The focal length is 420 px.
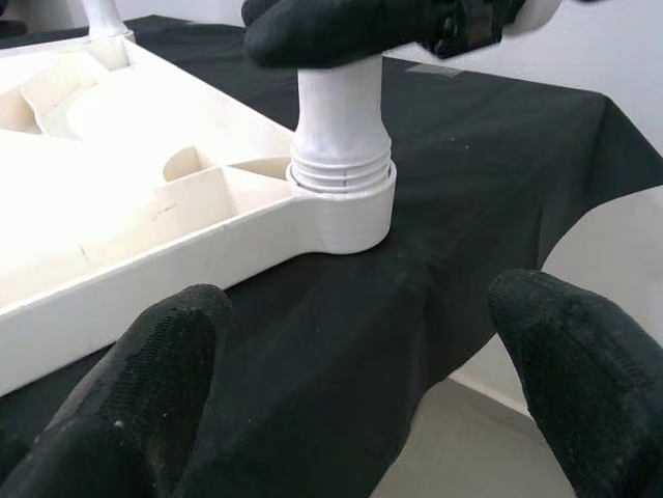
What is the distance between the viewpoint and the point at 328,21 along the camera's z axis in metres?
0.14

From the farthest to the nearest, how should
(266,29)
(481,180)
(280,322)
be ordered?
(481,180)
(280,322)
(266,29)

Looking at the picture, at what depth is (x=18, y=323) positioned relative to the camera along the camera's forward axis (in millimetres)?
175

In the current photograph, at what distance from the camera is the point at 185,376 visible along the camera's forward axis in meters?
0.07

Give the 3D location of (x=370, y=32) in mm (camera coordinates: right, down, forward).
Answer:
(13, -75, 143)

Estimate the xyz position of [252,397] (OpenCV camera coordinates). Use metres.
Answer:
(-0.035, 0.064, 0.183)

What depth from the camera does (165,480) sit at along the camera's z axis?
0.215 feet

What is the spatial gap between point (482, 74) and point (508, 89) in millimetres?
70

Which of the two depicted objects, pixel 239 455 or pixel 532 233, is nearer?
pixel 239 455

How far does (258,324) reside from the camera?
21.6 cm

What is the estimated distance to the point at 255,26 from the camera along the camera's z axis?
0.486ft

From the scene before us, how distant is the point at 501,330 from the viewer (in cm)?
9.5

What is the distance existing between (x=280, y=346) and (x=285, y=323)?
15mm

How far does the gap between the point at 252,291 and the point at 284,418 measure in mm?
74

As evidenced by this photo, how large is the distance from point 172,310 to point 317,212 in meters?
0.17

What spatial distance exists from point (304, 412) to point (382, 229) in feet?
0.39

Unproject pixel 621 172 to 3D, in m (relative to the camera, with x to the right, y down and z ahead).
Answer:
(0.296, -0.079, 0.427)

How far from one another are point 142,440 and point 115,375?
1.1cm

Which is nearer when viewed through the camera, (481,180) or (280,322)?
(280,322)

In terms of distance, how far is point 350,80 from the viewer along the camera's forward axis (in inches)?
8.05

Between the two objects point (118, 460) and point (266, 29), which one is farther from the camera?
point (266, 29)

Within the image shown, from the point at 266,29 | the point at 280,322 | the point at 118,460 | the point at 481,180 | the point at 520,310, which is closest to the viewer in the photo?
the point at 118,460

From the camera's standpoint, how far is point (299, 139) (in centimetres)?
23.6
